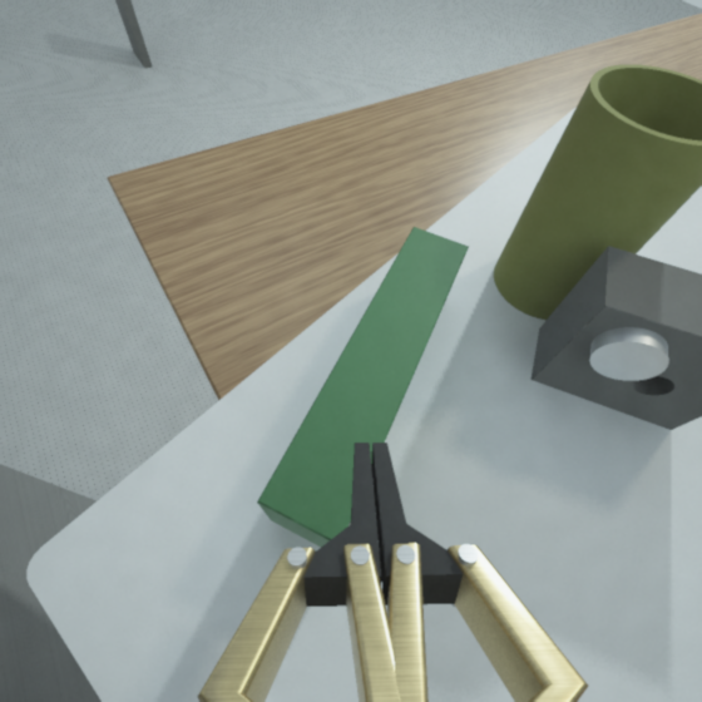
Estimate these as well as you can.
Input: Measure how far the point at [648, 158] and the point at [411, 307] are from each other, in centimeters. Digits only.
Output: 12.4
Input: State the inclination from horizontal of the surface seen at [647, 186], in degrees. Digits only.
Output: 90
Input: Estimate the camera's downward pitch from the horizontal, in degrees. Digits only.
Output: 59
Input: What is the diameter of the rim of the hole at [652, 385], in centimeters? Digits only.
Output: 1.9
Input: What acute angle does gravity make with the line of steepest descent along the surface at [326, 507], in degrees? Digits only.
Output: 90
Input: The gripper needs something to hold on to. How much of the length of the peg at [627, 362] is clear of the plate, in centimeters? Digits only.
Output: 0.9
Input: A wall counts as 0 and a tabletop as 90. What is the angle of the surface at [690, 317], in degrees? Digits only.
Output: 90
